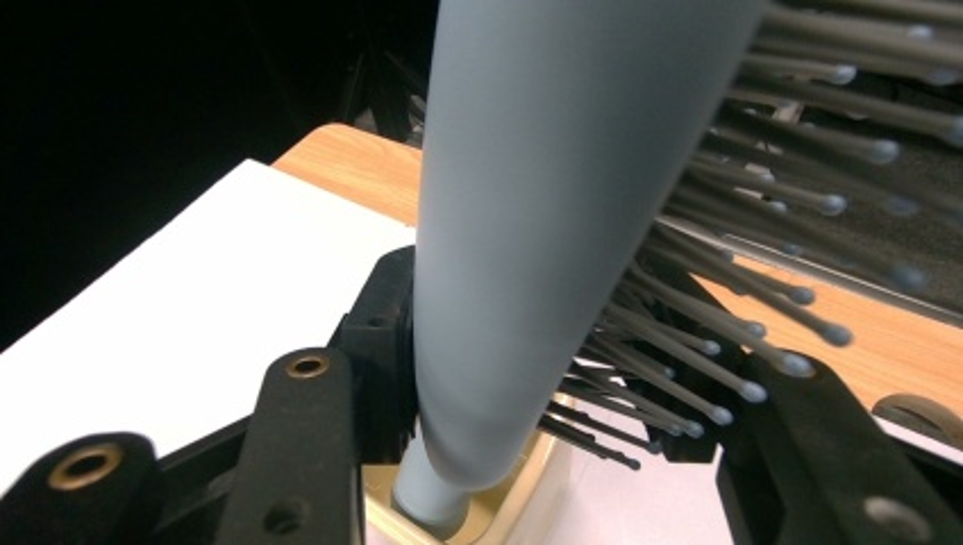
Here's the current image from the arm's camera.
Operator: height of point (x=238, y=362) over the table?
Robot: Point (x=238, y=362) is 1.7 cm above the table.
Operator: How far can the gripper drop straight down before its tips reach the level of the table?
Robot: The fingertips are 20.1 cm off the table.
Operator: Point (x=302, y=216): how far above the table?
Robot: Point (x=302, y=216) is 1.9 cm above the table.
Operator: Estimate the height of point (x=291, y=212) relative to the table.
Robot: Measured up from the table, point (x=291, y=212) is at 1.9 cm.
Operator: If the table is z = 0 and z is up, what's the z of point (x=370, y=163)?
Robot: Relative to the table, the height of point (x=370, y=163) is 0.0 cm.
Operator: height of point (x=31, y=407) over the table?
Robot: Measured up from the table, point (x=31, y=407) is at 1.7 cm.
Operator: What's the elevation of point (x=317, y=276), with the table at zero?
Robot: Relative to the table, the height of point (x=317, y=276) is 1.8 cm.
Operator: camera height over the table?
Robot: The lens's height over the table is 29.3 cm.
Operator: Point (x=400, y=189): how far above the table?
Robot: Point (x=400, y=189) is 0.0 cm above the table.
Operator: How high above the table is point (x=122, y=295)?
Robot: Point (x=122, y=295) is 1.8 cm above the table.
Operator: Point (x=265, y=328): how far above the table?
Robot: Measured up from the table, point (x=265, y=328) is at 1.7 cm.
